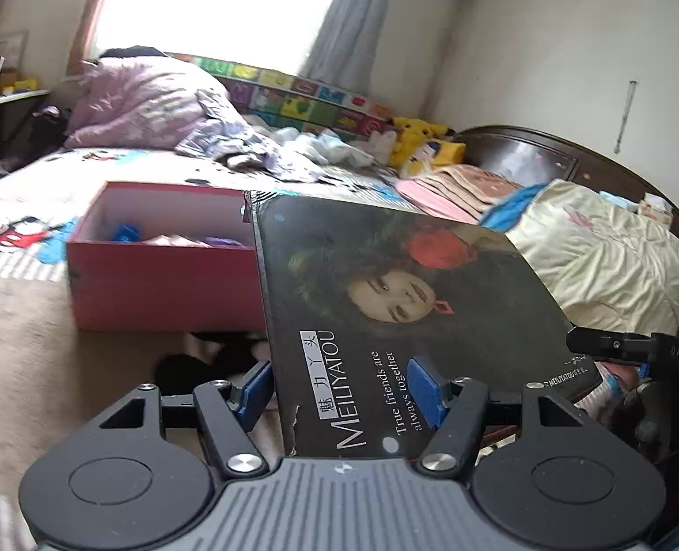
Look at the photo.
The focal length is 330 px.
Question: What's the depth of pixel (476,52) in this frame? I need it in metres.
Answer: 1.608

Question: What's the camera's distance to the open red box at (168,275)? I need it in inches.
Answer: 11.4

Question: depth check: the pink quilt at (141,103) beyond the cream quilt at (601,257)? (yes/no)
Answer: yes

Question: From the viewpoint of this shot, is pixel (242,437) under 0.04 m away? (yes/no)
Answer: no

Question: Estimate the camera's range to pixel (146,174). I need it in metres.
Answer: 0.759

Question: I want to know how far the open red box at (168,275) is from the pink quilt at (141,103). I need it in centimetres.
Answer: 110.6

